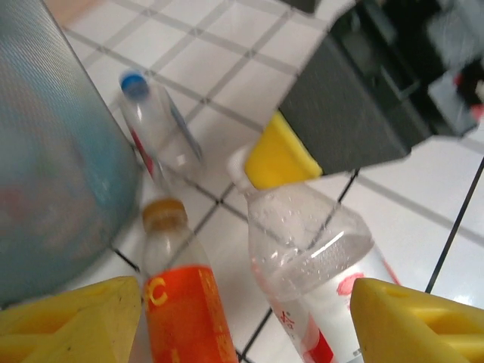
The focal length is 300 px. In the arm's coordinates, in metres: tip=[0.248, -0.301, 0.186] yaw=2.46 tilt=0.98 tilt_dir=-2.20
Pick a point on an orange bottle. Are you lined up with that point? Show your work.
Orange bottle: pixel (187, 323)
Going straight down, the gripper lands at: (260, 329)
Offset right in the picture ≈ -0.048 m
Offset up in the picture ≈ 0.001 m
Picture right, in the arm's axes = (cos(yaw), sin(yaw)) = (cos(2.46), sin(2.46)) = (-0.777, 0.630)
Picture up, in the arm's axes = (-sin(yaw), cos(yaw)) = (-0.630, -0.777)
Move = offset right * picture right + offset up * picture up = -0.048 * (-0.777, 0.630) + 0.001 * (-0.630, -0.777) = (0.037, -0.031) m
Target = tip + move = (0.248, -0.301) + (0.037, -0.031) = (0.285, -0.332) m
Distance to move = sqrt(0.037^2 + (-0.031)^2) = 0.048 m
Lined up (within 0.02 m)? 0.048 >= 0.02, so no
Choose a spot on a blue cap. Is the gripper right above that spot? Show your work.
Blue cap: pixel (134, 88)
Going straight down, the gripper lands at: (260, 329)
Offset right in the picture ≈ -0.137 m
Offset up in the picture ≈ 0.248 m
Picture right, in the arm's axes = (cos(yaw), sin(yaw)) = (cos(2.46), sin(2.46)) = (-0.777, 0.630)
Picture up, in the arm's axes = (-sin(yaw), cos(yaw)) = (-0.630, -0.777)
Move = offset right * picture right + offset up * picture up = -0.137 * (-0.777, 0.630) + 0.248 * (-0.630, -0.777) = (-0.050, -0.279) m
Target = tip + move = (0.248, -0.301) + (-0.050, -0.279) = (0.198, -0.580) m
Distance to move = sqrt((-0.050)^2 + (-0.279)^2) = 0.283 m
Lined up (within 0.02 m)? 0.283 >= 0.02, so no
